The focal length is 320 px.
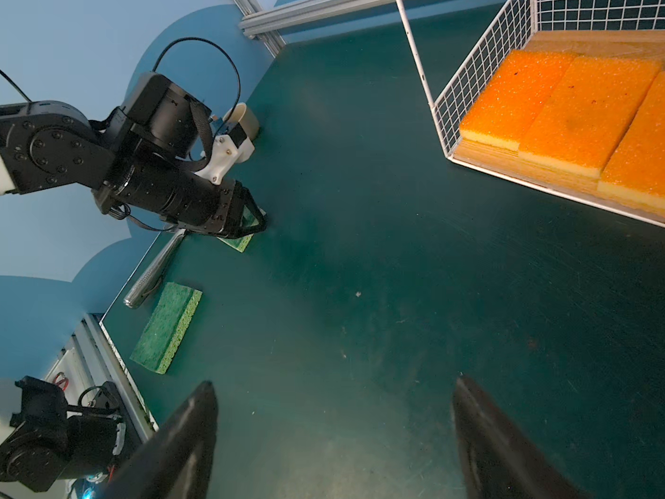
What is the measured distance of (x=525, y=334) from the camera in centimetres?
27.7

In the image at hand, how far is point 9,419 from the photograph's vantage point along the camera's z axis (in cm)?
33.4

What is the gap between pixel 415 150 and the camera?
42.1 cm

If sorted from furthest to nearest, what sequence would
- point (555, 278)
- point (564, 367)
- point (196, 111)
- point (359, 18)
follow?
point (359, 18) > point (196, 111) > point (555, 278) > point (564, 367)

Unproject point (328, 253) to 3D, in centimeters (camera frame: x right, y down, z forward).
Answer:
(-0.6, 0.3, 42.0)

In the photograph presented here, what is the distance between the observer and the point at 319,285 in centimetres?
40.3

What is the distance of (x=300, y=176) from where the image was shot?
1.699ft

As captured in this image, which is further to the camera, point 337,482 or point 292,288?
point 292,288

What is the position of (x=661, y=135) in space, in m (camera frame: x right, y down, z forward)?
(0.268, -0.087, 0.257)

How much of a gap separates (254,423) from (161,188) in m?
0.26

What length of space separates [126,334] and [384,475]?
0.50 meters

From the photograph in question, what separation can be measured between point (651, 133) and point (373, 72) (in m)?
0.39

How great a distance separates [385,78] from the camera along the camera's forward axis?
51.6 cm

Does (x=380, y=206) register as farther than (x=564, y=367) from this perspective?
Yes

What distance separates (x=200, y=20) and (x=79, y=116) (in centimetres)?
52.1

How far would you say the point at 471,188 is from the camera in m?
0.36

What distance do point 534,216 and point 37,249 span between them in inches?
31.40

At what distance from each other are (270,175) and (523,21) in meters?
0.43

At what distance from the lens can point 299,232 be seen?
46.2cm

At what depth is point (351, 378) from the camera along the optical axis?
0.34 m

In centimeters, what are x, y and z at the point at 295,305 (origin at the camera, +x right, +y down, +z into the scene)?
(-4.8, 6.5, 41.1)

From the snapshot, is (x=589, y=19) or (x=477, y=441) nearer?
(x=477, y=441)

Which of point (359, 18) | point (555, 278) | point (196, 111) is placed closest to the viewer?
point (555, 278)
